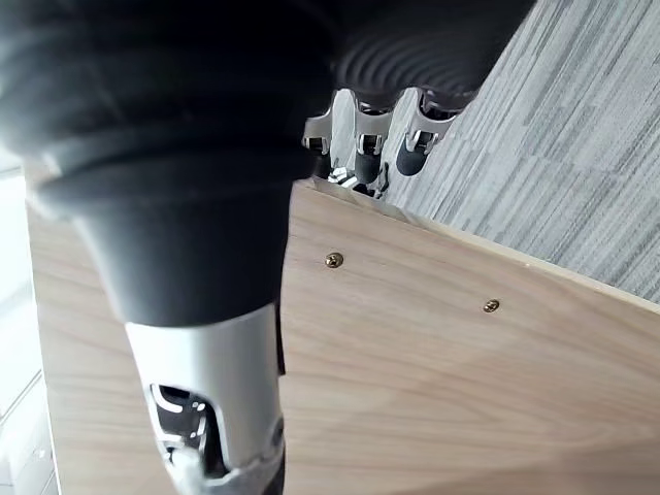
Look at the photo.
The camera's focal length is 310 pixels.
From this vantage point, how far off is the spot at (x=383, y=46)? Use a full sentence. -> The spot at (x=383, y=46) has a depth from the camera of 7.1 cm.
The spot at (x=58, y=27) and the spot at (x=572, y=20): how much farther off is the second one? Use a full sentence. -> Subtracting the depth of the spot at (x=58, y=27) from that of the spot at (x=572, y=20) gives 81.9 cm.
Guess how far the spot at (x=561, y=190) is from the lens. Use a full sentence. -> The image puts the spot at (x=561, y=190) at a depth of 79.7 cm.
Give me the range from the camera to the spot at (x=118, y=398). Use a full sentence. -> The distance from the camera to the spot at (x=118, y=398) comes out to 21.3 cm.
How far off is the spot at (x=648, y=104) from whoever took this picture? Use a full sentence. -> The image puts the spot at (x=648, y=104) at a depth of 64.5 cm.
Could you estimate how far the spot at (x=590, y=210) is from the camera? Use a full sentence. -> In camera coordinates, the spot at (x=590, y=210) has a depth of 71.9 cm.
